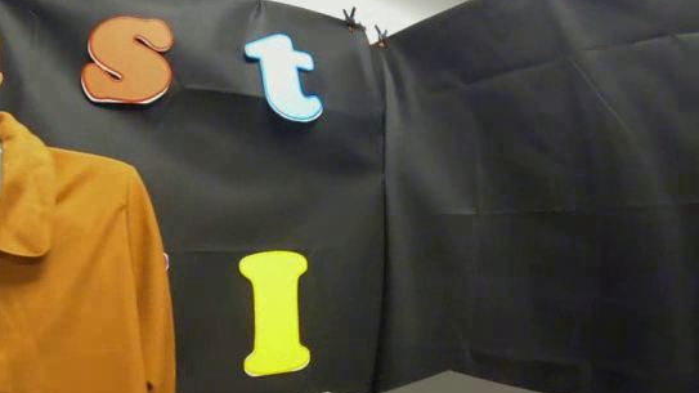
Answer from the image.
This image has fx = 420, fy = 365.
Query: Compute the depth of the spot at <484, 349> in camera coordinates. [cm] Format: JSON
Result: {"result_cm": 98.9}
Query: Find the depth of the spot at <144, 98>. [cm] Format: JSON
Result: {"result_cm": 80.7}
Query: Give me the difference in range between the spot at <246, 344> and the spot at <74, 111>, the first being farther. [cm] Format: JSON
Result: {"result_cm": 16.0}
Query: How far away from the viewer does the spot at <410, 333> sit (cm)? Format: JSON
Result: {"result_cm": 113.3}
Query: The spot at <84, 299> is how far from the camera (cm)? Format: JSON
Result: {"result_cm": 30.0}
